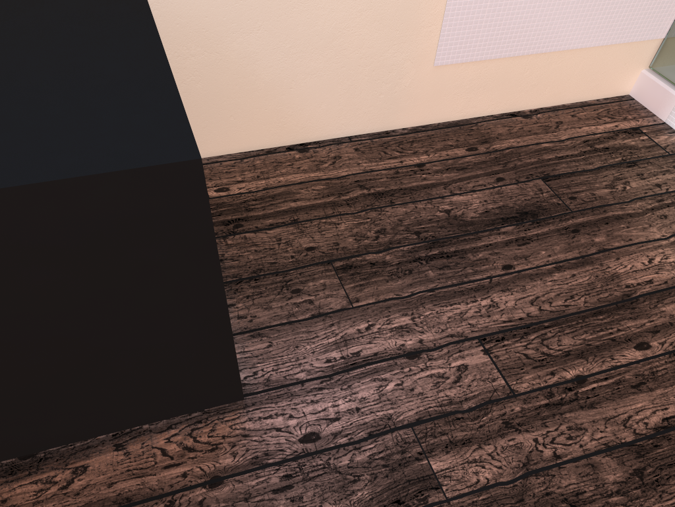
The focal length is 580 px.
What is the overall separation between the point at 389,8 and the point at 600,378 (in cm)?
136

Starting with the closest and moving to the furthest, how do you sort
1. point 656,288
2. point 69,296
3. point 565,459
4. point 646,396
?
point 69,296
point 565,459
point 646,396
point 656,288

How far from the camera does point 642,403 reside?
1.55 metres

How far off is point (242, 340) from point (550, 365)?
0.86m

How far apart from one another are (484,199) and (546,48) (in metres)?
0.73

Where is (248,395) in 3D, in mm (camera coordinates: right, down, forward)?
(-232, 308, 1517)

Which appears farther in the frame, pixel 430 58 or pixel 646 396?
pixel 430 58

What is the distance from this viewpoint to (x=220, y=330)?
1219 millimetres

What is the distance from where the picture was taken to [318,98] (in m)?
2.16

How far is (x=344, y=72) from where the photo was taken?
211 centimetres

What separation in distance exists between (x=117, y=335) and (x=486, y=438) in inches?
36.2

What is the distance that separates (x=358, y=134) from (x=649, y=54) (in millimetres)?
1337

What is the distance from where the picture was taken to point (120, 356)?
118 cm

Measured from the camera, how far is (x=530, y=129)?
8.00ft

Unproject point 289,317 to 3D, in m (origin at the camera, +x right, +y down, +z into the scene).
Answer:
(-0.14, 0.12, 1.69)

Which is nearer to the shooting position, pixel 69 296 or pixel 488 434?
pixel 69 296

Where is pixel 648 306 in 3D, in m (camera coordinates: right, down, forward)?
(0.95, 0.09, 1.78)

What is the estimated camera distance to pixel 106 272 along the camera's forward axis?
976mm

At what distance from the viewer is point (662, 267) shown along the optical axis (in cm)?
190

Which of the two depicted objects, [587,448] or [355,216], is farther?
[355,216]

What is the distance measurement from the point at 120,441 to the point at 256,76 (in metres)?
1.26

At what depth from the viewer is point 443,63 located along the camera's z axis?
2215 mm

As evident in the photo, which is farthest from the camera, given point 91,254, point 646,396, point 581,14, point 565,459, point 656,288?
point 581,14
